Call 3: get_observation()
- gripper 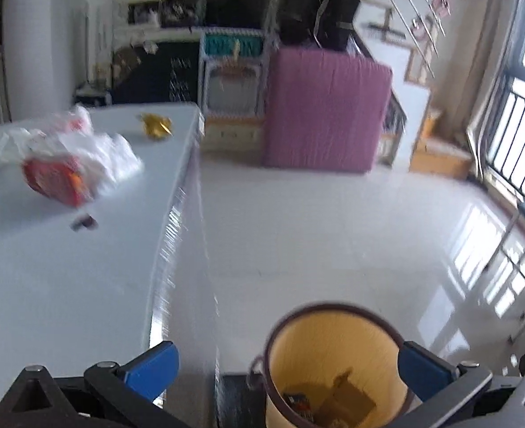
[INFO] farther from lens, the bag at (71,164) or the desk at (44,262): bag
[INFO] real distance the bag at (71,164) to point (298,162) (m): 1.81
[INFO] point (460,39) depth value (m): 2.16
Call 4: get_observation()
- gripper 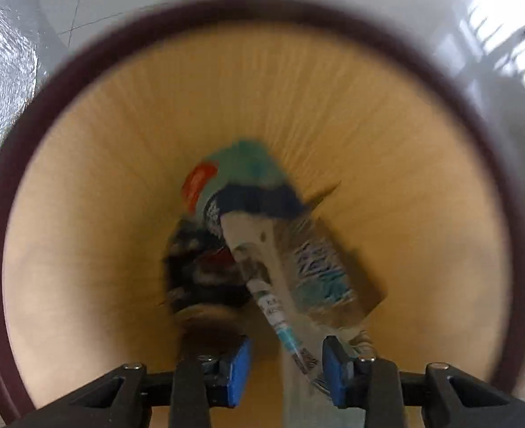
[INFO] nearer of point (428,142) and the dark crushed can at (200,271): point (428,142)
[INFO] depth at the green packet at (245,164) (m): 0.20
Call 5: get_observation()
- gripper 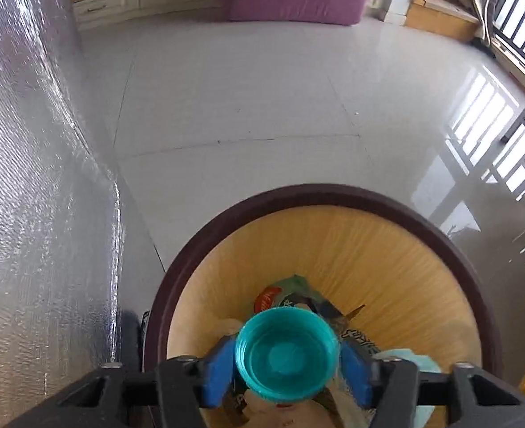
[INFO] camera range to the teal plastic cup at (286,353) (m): 0.13
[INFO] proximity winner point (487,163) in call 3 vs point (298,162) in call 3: point (298,162) in call 3
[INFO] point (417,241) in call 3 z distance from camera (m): 1.60
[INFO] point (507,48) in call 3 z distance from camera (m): 1.89
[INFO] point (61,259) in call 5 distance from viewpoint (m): 0.25
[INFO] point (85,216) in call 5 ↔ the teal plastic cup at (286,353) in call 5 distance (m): 0.27
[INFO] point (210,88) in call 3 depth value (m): 1.94
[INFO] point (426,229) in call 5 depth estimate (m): 0.23
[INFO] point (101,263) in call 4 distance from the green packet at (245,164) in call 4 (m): 0.11
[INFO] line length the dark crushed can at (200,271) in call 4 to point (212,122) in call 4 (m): 0.16
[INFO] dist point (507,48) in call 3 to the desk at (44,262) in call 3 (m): 3.04
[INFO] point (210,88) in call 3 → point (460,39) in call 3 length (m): 2.09
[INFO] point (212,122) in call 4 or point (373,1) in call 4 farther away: point (373,1) in call 4
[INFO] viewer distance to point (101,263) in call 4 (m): 0.19
